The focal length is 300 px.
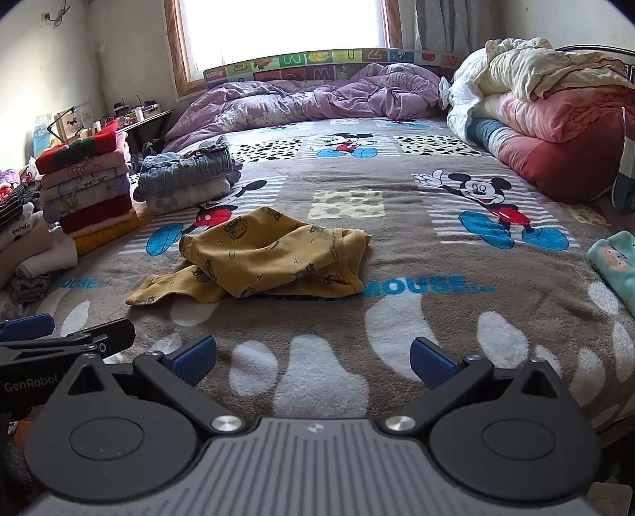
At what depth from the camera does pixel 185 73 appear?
5.261ft

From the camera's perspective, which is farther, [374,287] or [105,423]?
[374,287]

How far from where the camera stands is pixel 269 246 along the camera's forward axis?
37.9cm

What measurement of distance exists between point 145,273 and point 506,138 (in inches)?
37.95

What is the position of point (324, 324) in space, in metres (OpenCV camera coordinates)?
(0.012, 0.064, 0.332)

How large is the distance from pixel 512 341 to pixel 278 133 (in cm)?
121.2

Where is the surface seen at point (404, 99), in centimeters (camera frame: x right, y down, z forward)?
(45.8, -85.4, 127.6)

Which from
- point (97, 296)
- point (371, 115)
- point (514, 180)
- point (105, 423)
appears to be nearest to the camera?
point (105, 423)

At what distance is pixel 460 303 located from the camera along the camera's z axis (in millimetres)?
328

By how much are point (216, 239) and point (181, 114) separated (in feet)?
6.31

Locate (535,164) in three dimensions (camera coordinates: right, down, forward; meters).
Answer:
(0.549, -0.257, 0.550)

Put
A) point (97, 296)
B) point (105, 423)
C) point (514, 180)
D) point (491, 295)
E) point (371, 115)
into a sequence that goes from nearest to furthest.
point (105, 423), point (491, 295), point (97, 296), point (514, 180), point (371, 115)

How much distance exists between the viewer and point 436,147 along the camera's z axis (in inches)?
33.93

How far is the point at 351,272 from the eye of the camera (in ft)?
1.25

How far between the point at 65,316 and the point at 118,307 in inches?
5.15

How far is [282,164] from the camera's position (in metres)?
0.81

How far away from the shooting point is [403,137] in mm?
987

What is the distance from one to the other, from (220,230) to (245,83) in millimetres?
1625

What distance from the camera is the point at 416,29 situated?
130.8 cm

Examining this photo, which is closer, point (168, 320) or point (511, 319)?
point (511, 319)

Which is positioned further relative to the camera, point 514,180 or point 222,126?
point 222,126

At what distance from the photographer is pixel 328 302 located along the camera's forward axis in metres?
0.36

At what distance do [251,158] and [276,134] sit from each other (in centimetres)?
33.7
